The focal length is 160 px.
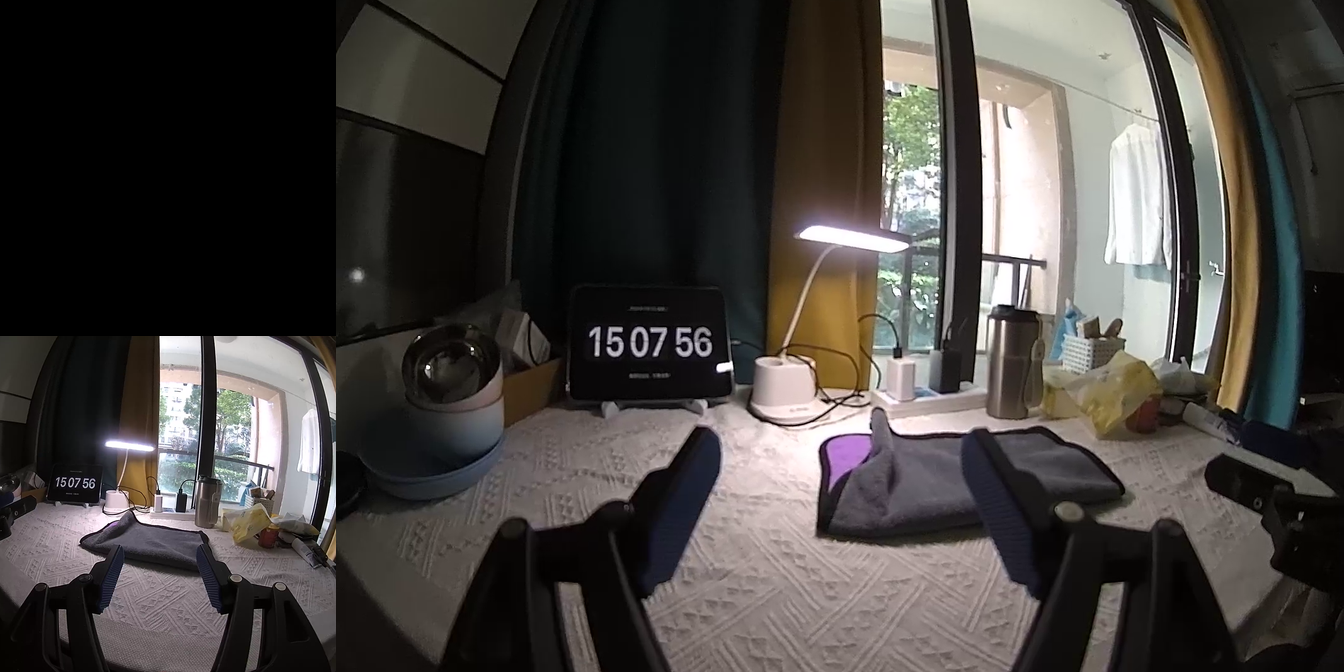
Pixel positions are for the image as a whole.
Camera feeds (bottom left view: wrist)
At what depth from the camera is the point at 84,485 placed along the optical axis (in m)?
0.612

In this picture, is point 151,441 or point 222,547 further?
point 151,441

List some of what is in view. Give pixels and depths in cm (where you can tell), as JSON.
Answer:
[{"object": "tube", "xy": [304, 552]}, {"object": "steel tumbler", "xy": [207, 503], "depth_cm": 50.3}]

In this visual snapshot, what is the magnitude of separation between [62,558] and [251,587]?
0.330 m

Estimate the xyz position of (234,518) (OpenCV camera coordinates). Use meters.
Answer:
(0.196, 0.043, 0.435)

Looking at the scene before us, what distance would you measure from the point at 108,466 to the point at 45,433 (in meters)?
0.406

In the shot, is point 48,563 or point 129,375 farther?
point 129,375

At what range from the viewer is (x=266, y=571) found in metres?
0.274

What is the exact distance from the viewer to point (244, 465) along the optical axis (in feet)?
7.848

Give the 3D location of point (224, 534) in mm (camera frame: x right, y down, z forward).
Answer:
(179, 95, 475)

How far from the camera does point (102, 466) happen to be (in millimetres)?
653

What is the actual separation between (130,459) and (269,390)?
254.2 centimetres

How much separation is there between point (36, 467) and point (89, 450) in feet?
1.012

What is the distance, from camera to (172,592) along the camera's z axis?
0.227 meters

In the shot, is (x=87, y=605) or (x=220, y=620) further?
(x=220, y=620)

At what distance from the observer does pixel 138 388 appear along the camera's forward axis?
0.501 m

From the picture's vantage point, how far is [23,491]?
0.433 meters

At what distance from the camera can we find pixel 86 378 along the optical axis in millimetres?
508
